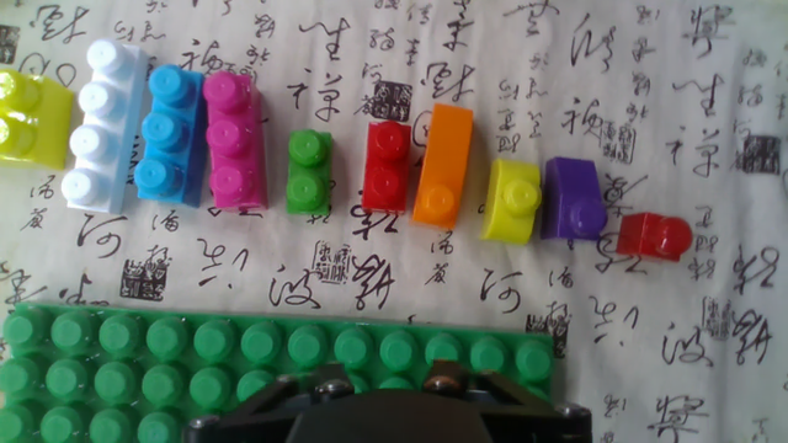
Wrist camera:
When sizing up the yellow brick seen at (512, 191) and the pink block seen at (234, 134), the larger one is the pink block.
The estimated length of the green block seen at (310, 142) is 60 mm.
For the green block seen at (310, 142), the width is 31 mm.
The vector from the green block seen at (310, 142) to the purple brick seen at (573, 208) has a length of 191 mm.
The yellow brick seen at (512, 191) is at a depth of 384 mm.
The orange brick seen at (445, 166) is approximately 30 mm in width.
